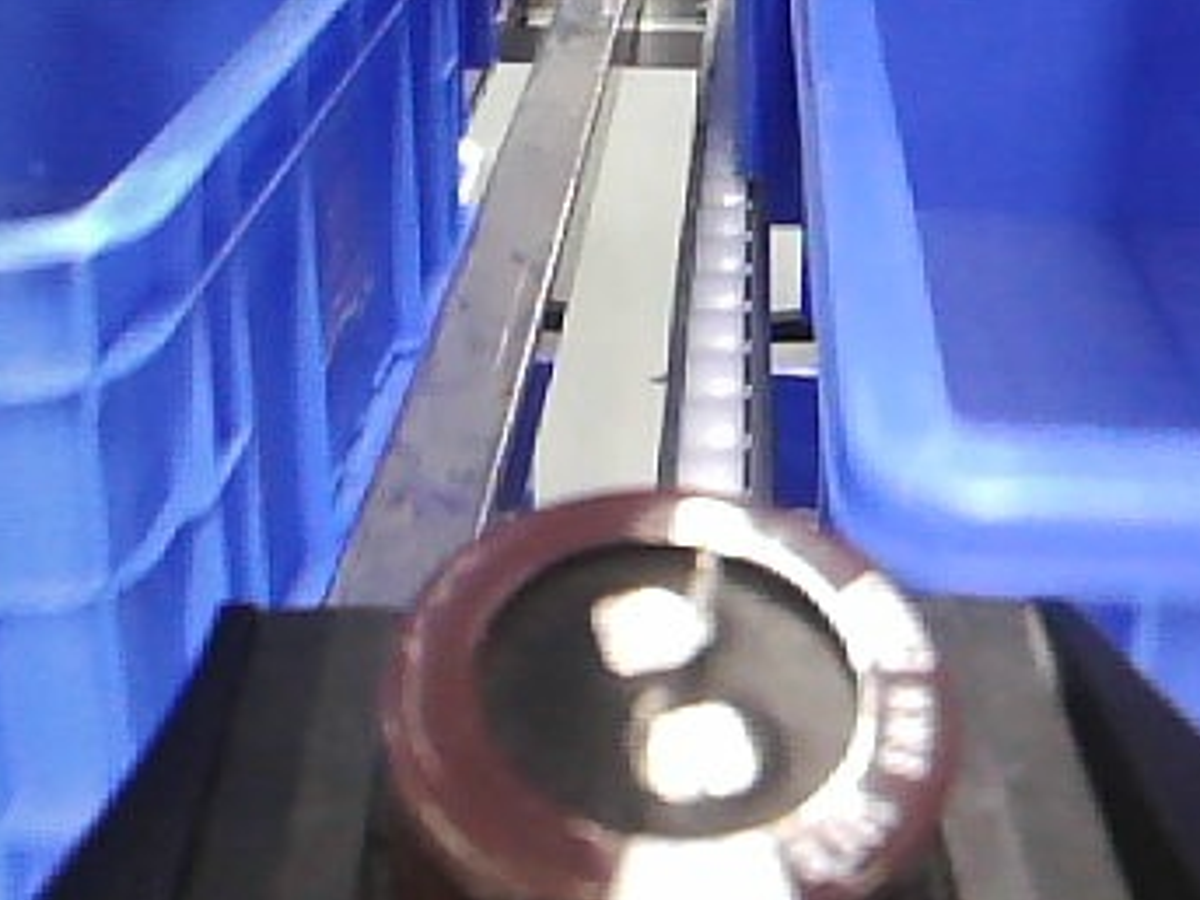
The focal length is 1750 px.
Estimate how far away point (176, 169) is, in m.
0.334
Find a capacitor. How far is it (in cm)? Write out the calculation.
Pixel: (666, 719)
Opposite edges: (393, 824), (935, 824)
Span in the image = 935 − 393 = 542 px
Physical span ≈ 2.5 cm
Distance from the camera = focal length × physical span ÷ span in the image = 1750 × 2.5 ÷ 542 = 8.1 cm
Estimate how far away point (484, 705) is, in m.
0.086
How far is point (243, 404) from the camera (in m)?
0.388
